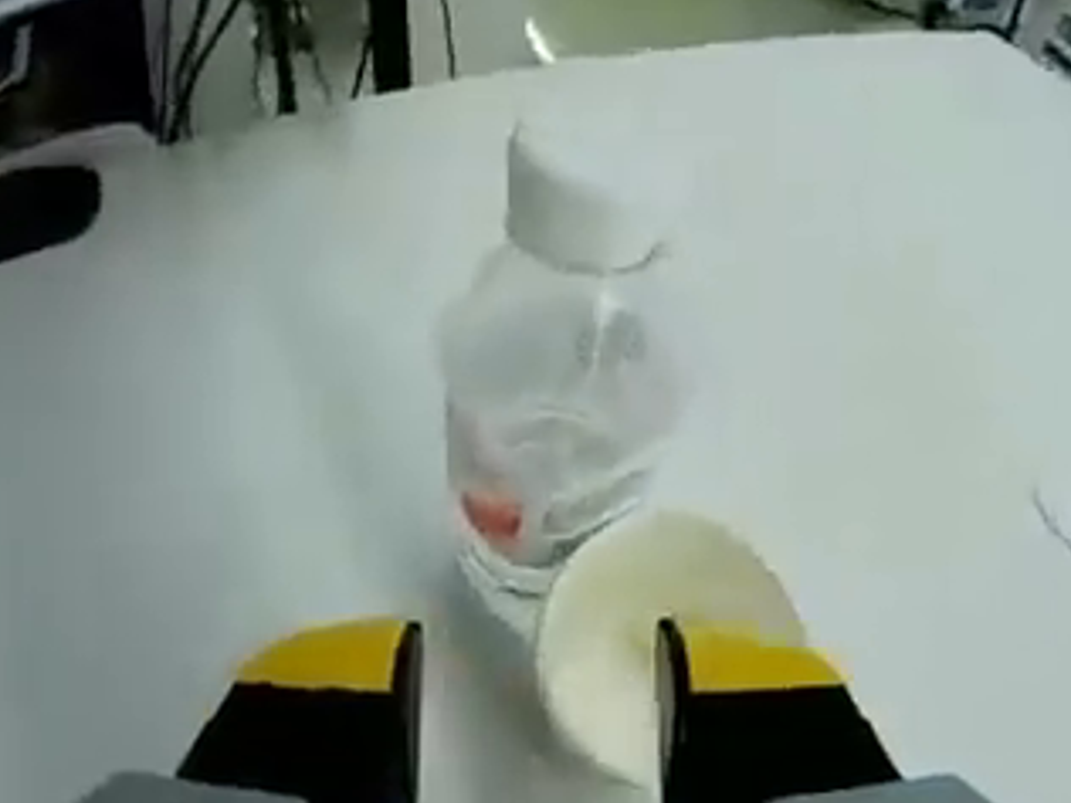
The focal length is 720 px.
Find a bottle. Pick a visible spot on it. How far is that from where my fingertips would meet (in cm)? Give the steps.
Where the fingertips would meet: at (584, 595), depth ~ 12.8 cm
Bottle: at (560, 340), depth ~ 14.7 cm
Forward = object depth - fingertip depth = 14.7 - 12.8 = 1.9 cm
Right of the fingertips ~ -0.4 cm
Down from the fingertips ~ -4.8 cm
Total distance = sqrt(forward**2 + right**2 + down**2) = sqrt(1.9**2 + (-0.4)**2 + (-4.8)**2) = 5.2 cm
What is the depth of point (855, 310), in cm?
36.1
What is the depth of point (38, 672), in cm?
19.7
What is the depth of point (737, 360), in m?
0.332
